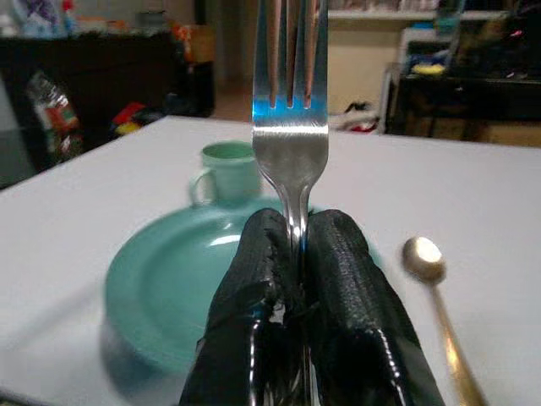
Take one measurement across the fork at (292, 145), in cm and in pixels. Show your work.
Actual span: about 2.5 cm
Edge pixels: (253, 145), (327, 145)
Span in pixels = 327 - 253 = 74 px
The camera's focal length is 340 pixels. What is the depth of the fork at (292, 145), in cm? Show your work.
Depth = focal length * actual span / span in pixels = 340 * 2.5 / 74 = 11.5 cm
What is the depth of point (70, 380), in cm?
22.3
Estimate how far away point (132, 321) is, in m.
0.245
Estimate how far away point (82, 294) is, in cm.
29.1
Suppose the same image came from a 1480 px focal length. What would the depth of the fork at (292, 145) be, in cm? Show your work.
Depth = focal length * actual span / span in pixels = 1480 * 2.5 / 74 = 50.0 cm
